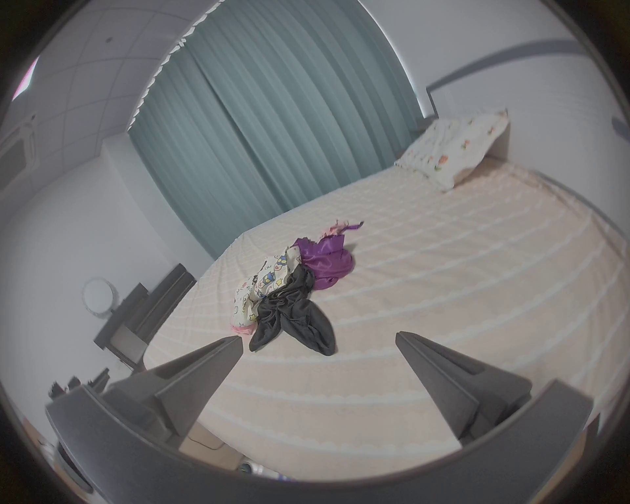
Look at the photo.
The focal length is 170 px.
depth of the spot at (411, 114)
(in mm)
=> About 1072 millimeters
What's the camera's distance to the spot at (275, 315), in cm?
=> About 42.0 centimeters
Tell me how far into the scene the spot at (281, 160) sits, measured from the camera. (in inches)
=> About 59.6 inches
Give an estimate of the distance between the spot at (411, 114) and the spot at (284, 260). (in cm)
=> About 162.3 centimeters
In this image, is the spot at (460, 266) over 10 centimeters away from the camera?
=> Yes
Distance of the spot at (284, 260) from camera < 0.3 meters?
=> No
